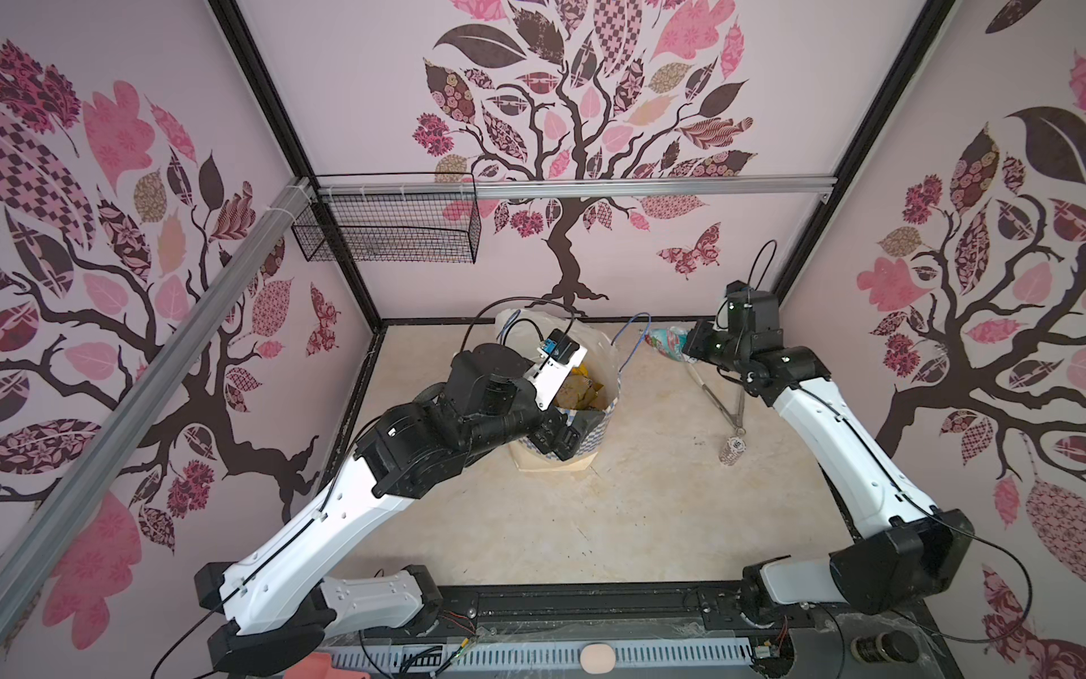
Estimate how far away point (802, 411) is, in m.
0.501
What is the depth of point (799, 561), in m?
0.584
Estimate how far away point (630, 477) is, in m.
0.931
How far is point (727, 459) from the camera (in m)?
0.925
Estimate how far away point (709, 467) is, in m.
0.942
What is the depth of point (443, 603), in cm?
68.7
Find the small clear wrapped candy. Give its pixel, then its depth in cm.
(735, 446), 90.2 cm
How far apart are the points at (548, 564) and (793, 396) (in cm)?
57.2
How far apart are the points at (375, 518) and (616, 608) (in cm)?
57.5
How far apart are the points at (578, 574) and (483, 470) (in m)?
0.303
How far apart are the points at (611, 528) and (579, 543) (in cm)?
7.3
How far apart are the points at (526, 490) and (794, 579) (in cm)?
52.8
